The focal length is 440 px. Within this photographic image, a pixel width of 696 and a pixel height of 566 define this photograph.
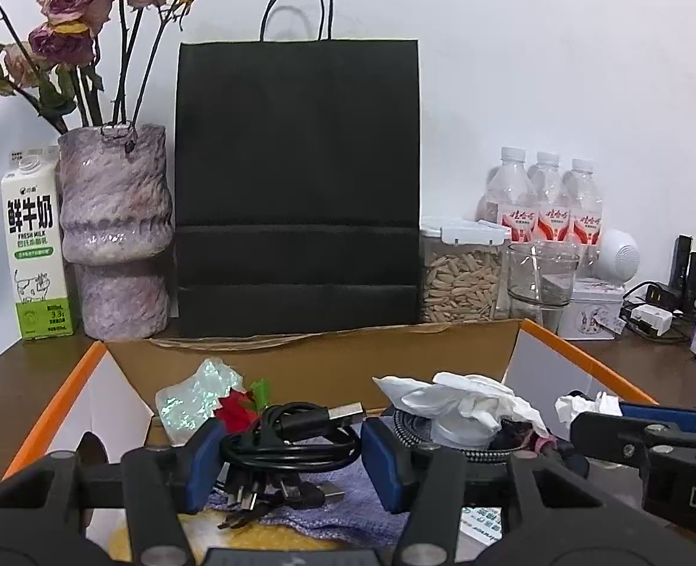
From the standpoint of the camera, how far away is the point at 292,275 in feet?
1.52

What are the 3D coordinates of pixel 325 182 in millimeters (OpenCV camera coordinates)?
(-22, -103, 450)

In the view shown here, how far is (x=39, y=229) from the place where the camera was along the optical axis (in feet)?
1.40

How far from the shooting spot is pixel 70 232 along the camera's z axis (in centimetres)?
41.4

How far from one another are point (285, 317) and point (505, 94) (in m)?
0.43

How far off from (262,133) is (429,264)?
0.750ft

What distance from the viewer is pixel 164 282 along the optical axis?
0.49 metres

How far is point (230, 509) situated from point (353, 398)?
186 mm

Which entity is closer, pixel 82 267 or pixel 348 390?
pixel 348 390

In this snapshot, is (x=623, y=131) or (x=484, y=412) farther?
(x=623, y=131)

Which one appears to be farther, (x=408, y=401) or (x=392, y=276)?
(x=392, y=276)

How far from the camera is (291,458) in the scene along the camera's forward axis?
5.41 inches

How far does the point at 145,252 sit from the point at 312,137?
0.700 feet

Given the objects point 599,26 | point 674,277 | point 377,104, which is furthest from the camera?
point 674,277

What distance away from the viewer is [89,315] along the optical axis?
452mm

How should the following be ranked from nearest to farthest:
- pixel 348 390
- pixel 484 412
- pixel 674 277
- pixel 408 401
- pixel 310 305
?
pixel 484 412, pixel 408 401, pixel 348 390, pixel 310 305, pixel 674 277

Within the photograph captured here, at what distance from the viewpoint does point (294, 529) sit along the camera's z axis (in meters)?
0.15

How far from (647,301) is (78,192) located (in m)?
0.85

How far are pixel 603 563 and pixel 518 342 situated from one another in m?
0.32

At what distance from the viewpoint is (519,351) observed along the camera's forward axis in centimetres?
34.8

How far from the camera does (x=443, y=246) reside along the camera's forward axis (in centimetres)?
48.5

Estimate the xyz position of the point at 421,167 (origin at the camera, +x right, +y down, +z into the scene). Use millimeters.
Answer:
(100, -153, 573)

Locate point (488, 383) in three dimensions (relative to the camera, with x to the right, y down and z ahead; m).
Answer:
(0.076, 0.052, 0.224)
